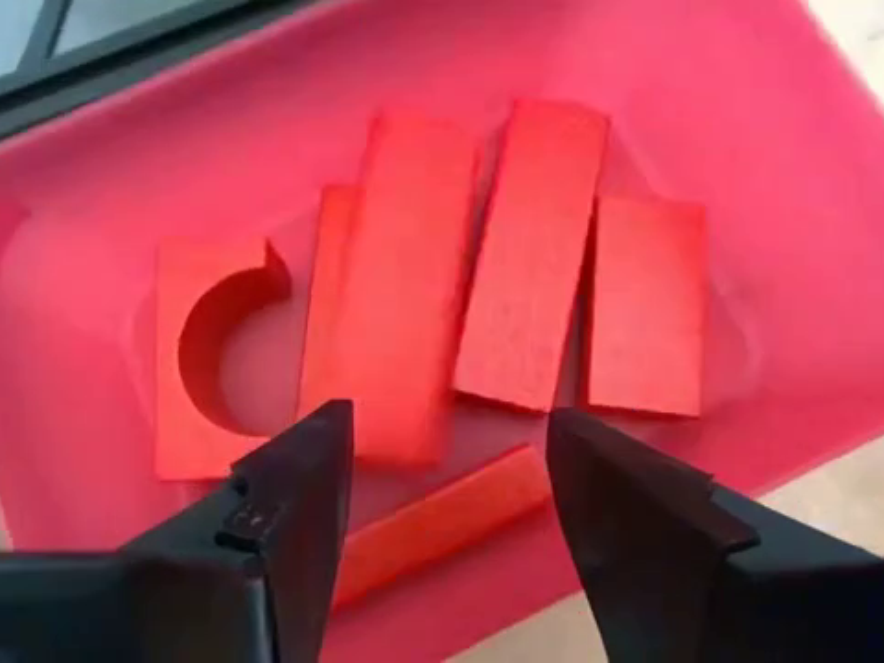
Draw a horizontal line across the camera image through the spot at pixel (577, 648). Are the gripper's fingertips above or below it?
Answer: Above
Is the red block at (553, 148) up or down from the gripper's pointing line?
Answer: Up
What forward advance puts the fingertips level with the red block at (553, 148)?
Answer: 5.3 centimeters
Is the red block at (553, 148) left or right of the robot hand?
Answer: Right
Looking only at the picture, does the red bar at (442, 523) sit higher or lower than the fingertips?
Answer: Lower
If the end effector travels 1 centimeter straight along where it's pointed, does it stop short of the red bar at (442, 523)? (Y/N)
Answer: Y
